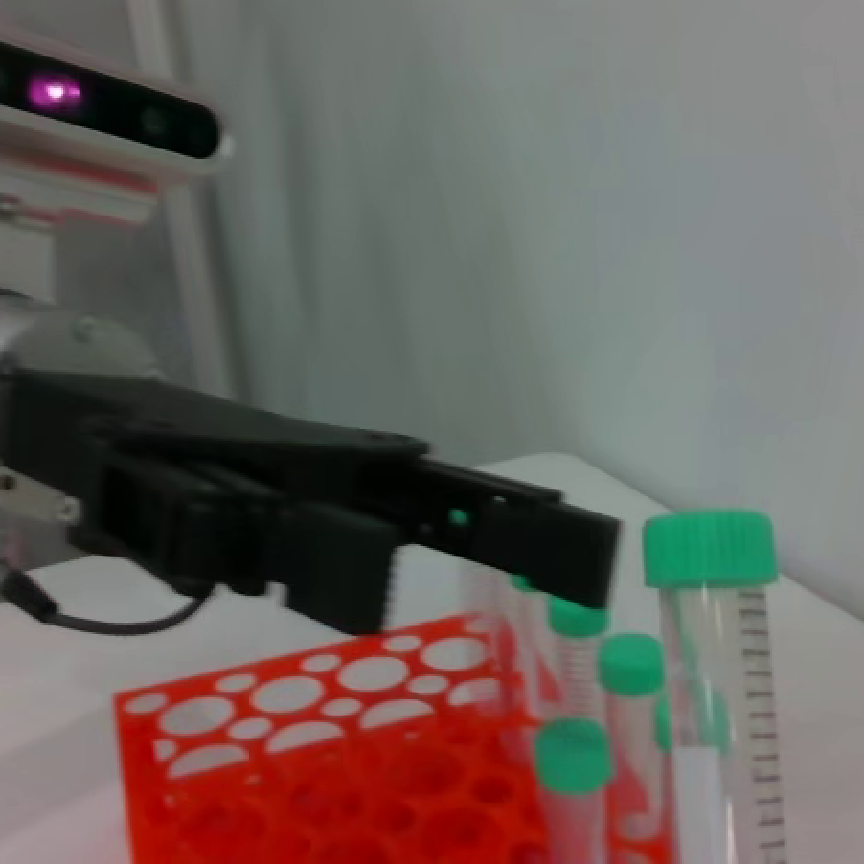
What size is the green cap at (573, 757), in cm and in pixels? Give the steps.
True span ≈ 1.9 cm
Endpoints: (569, 720), (577, 794)
Span in pixels = sqrt((577 - 569)^2 + (794 - 720)^2) = 74 px
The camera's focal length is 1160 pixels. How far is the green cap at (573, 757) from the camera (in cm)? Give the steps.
Distance = focal length * true span / span in pixels = 1160 * 1.9 / 74 = 29.8 cm
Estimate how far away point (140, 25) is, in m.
1.606
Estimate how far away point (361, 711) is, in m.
0.443
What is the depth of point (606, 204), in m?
0.731
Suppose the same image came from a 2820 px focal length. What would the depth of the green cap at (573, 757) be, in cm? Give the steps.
Distance = focal length * true span / span in pixels = 2820 * 1.9 / 74 = 72.4 cm
